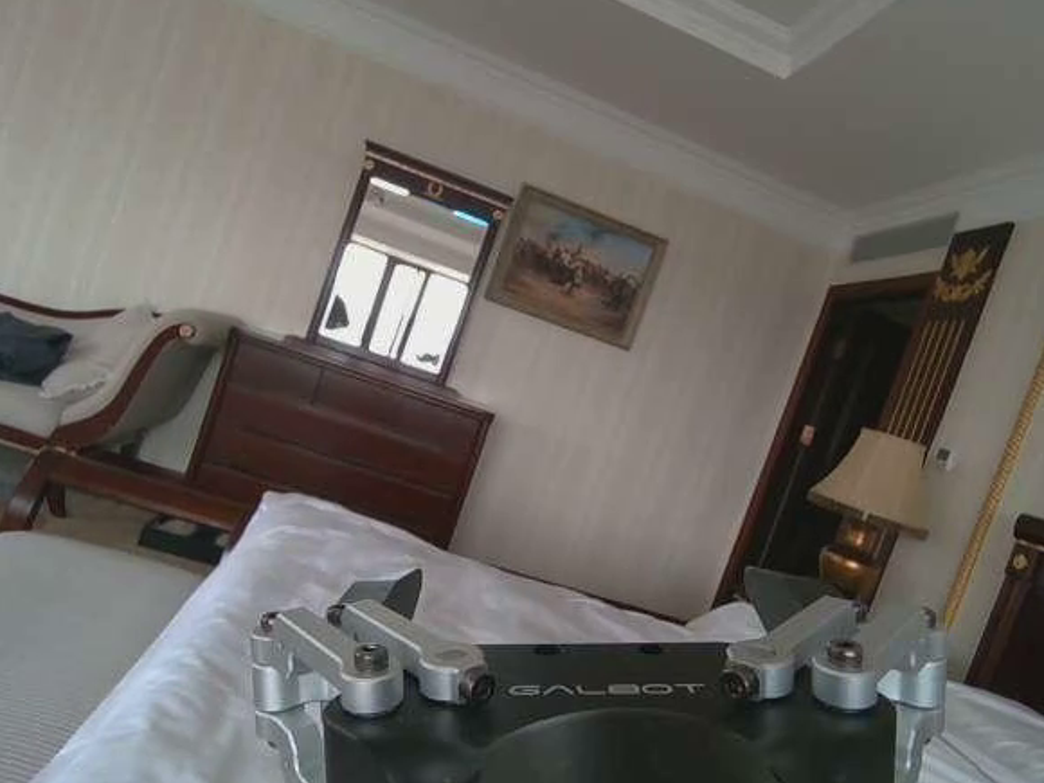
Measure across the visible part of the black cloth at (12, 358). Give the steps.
Physical size ~ 24.3 cm
Edge pixels: (7, 380), (21, 321)
Size in the image = sqrt((21 - 7)**2 + (380 - 321)**2) = 61 px
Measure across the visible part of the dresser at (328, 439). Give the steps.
Physical size ~ 112.9 cm
Edge pixels: (211, 403), (469, 483)
Size in the image = sqrt((469 - 211)**2 + (483 - 403)**2) = 270 px
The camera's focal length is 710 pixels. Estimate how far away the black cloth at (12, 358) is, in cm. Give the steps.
Distance from the camera = focal length * physical size / size in the image = 710 * 24.3 / 61 = 282.8 cm
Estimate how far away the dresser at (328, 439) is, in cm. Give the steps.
Distance from the camera = focal length * physical size / size in the image = 710 * 112.9 / 270 = 296.9 cm
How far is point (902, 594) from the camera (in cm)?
266.3
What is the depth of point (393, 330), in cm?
345.2
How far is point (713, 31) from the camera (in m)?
2.62
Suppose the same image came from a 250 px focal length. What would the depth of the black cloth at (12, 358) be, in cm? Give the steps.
Distance from the camera = focal length * physical size / size in the image = 250 * 24.3 / 61 = 99.6 cm
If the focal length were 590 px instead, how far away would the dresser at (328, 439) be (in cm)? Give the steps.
Distance from the camera = focal length * physical size / size in the image = 590 * 112.9 / 270 = 246.7 cm
